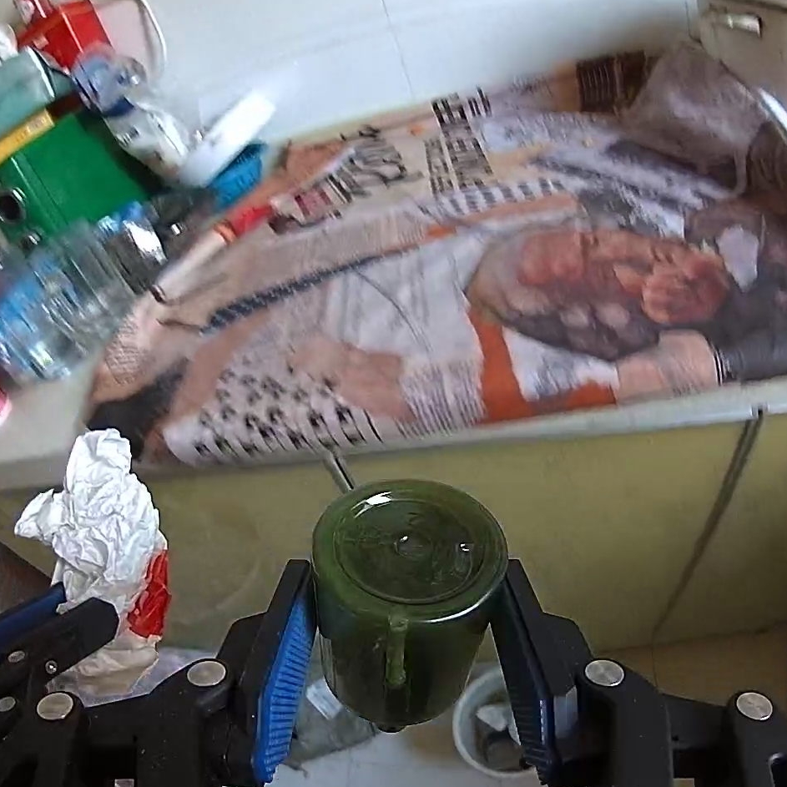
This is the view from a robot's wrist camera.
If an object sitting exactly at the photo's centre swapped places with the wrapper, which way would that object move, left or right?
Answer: left
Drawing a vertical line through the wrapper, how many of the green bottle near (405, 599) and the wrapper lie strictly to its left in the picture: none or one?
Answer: none
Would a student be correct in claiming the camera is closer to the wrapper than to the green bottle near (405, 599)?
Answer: no
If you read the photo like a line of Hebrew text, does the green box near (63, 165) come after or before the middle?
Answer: after
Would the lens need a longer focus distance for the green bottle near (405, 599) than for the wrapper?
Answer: no
